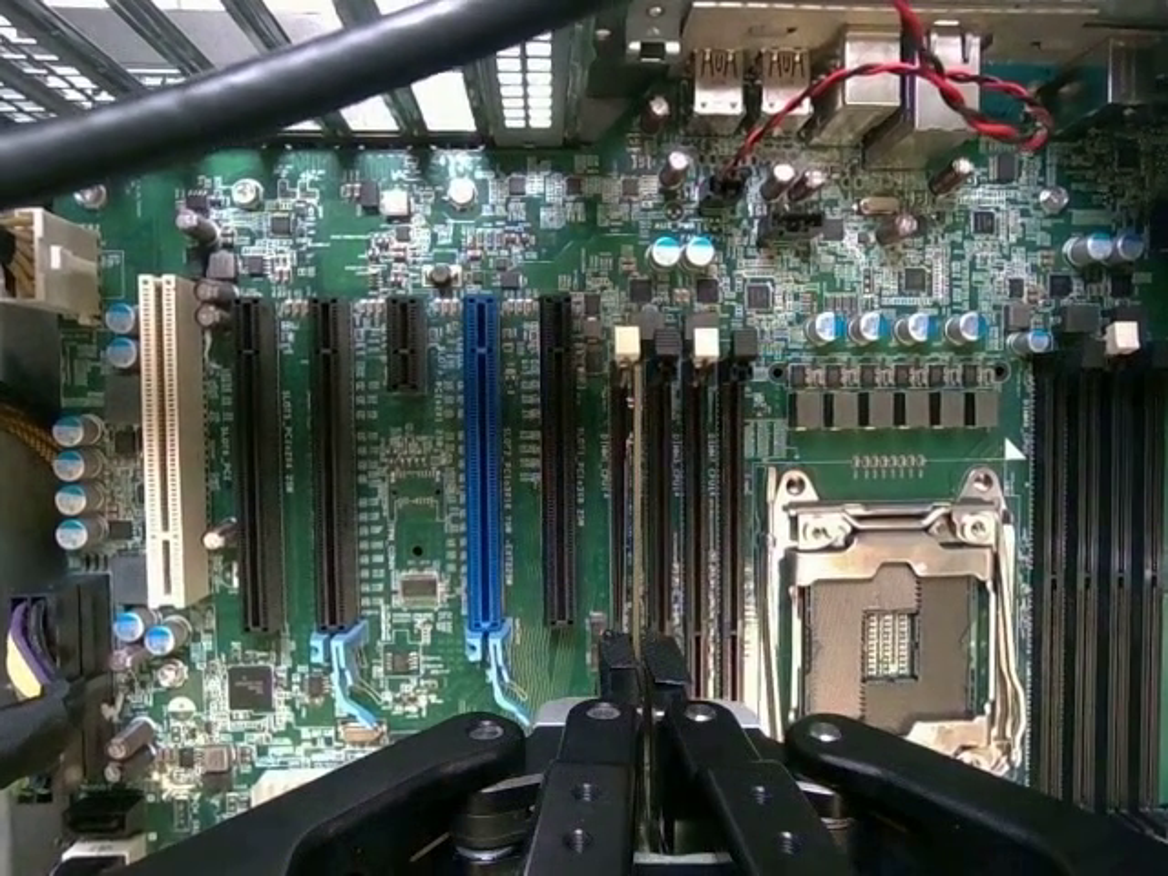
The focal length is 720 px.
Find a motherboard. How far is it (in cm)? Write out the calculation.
Position in the image: (427, 418)
Opposite edges: (63, 487), (1152, 443)
Apparent size = √((1152 − 63)² + (487 − 443)²) = 1090 px
Actual size ≈ 30.4 cm
Distance from the camera = focal length × actual size / apparent size = 720 × 30.4 / 1090 = 20.1 cm
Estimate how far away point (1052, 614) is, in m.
0.208
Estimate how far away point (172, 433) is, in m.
0.184
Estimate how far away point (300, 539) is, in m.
0.200
